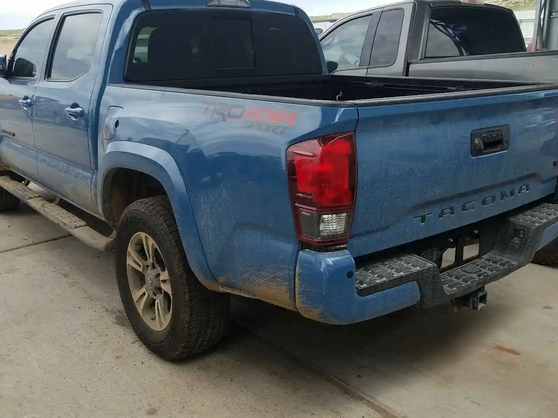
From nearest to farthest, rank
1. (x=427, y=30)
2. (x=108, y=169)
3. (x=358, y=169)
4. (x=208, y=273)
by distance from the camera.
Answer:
(x=358, y=169) → (x=208, y=273) → (x=108, y=169) → (x=427, y=30)

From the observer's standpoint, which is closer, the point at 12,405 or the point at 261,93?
the point at 12,405

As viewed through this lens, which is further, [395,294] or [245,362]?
[245,362]

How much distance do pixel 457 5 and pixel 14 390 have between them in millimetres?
4764

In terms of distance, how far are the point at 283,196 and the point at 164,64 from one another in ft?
5.75

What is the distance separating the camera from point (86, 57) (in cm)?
382

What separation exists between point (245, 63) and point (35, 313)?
2.14 m

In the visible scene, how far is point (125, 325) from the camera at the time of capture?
369 centimetres

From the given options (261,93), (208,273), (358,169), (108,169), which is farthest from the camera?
(261,93)

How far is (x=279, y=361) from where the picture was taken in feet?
10.7

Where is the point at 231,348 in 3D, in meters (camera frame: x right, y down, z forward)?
(-0.26, 0.78, 3.40)

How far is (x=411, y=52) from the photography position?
527 centimetres

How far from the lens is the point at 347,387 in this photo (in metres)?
3.00

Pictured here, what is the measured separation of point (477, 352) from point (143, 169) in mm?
2047

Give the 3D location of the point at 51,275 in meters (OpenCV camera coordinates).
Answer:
(-1.67, 0.49, 4.43)

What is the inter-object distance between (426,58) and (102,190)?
3131mm

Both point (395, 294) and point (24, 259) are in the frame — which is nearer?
point (395, 294)

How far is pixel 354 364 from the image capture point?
3201 mm

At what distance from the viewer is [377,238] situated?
250 cm

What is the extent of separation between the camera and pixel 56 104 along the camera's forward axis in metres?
4.03

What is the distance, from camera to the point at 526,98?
2.99 metres

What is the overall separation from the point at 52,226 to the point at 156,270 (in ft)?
9.01

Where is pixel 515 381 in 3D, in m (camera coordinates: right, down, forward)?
(1.18, 0.86, 3.04)
